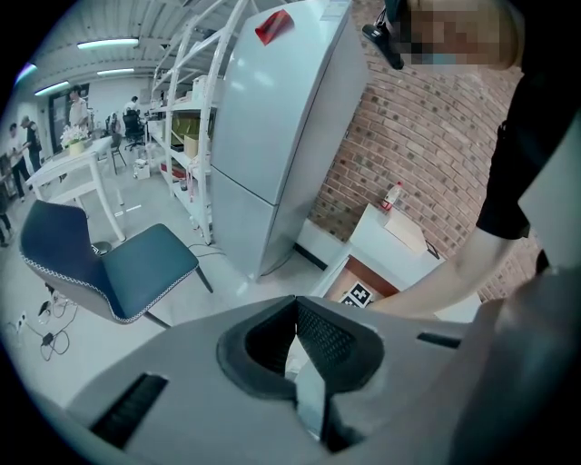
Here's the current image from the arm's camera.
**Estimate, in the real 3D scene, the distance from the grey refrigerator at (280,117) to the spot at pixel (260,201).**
About 337 mm

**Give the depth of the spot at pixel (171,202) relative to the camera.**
About 1275 mm

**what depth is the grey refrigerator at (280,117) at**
About 385 mm

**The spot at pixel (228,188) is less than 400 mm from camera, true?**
No

